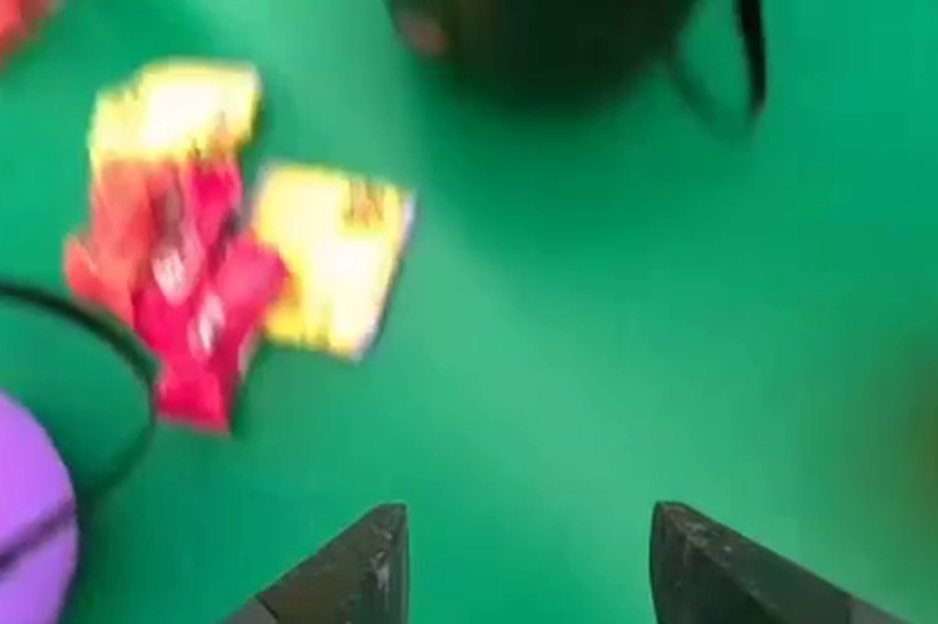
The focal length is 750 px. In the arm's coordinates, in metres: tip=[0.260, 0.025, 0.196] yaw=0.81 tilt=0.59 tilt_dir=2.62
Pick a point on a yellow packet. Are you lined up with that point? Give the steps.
Yellow packet: at (333, 218)
Spot straight below the gripper: (567, 559)
Gap right in the image ≈ -0.103 m
Gap up in the image ≈ 0.156 m
Image right, in the arm's axes = (cos(yaw), sin(yaw)) = (cos(0.81), sin(0.81)) = (0.689, 0.724)
Image up, in the arm's axes = (-sin(yaw), cos(yaw)) = (-0.724, 0.689)
Move = gap right · image right + gap up · image up = -0.103 · (0.689, 0.724) + 0.156 · (-0.724, 0.689) = (-0.184, 0.033) m
New position = tip + move = (0.260, 0.025) + (-0.184, 0.033) = (0.076, 0.058) m
Distance to move = √((-0.184)² + 0.033²) = 0.187 m
Lined up (within 0.02 m)? 0.187 ≥ 0.02, so no
